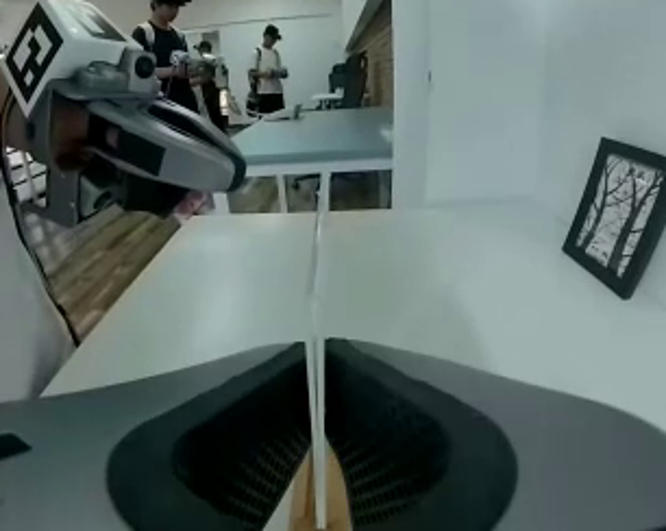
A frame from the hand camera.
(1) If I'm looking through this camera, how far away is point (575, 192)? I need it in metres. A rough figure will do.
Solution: 0.40 metres
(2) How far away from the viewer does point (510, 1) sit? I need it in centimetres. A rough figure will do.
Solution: 36 centimetres
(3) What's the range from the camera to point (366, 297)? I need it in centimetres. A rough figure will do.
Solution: 37 centimetres
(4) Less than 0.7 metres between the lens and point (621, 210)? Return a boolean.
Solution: True
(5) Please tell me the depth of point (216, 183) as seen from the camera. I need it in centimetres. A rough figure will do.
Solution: 19 centimetres
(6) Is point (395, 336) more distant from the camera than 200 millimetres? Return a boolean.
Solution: True
